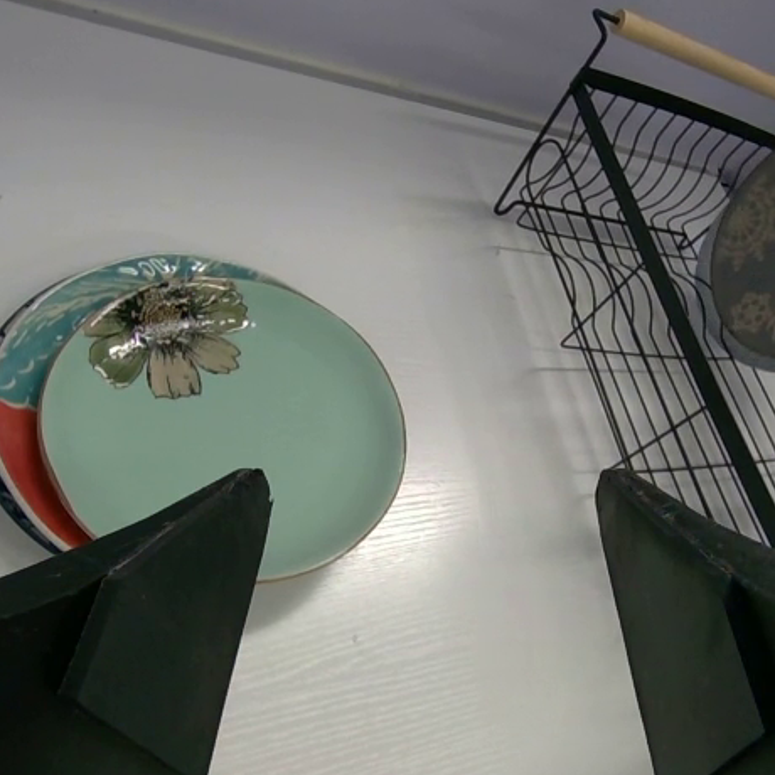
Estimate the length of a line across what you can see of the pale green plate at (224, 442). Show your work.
Physical size ≈ 18.9 cm
Edges: (50, 375), (403, 469)
Size in the image = √((403 - 50)² + (469 - 375)²) = 365 px
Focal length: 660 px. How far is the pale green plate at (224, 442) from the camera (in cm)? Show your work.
Distance = focal length × physical size / size in the image = 660 × 18.9 / 365 = 34.2 cm
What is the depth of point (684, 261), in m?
0.774
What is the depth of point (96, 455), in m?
0.322
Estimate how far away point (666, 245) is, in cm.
76.7
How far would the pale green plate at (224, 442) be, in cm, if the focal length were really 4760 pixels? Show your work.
Distance = focal length × physical size / size in the image = 4760 × 18.9 / 365 = 246.5 cm
